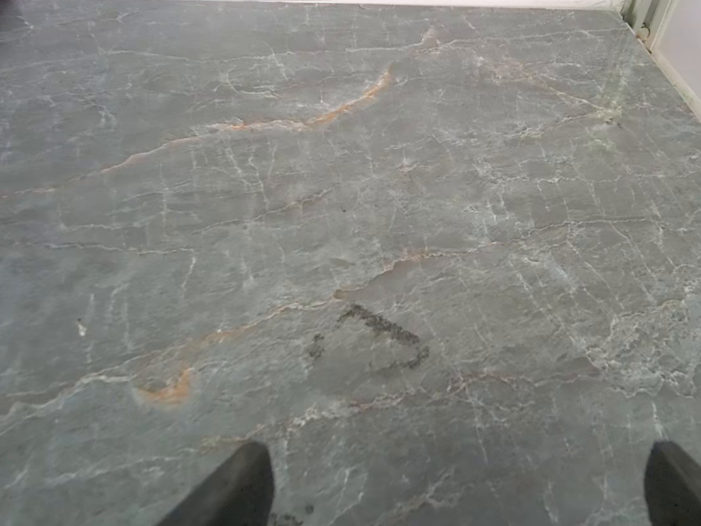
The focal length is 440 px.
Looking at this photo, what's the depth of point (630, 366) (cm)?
16.8 centimetres
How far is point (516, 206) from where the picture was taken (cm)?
22.3 centimetres
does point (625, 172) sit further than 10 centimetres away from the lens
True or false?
True
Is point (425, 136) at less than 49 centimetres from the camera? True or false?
True
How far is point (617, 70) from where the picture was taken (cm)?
28.8 centimetres
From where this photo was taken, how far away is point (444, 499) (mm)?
155 millimetres
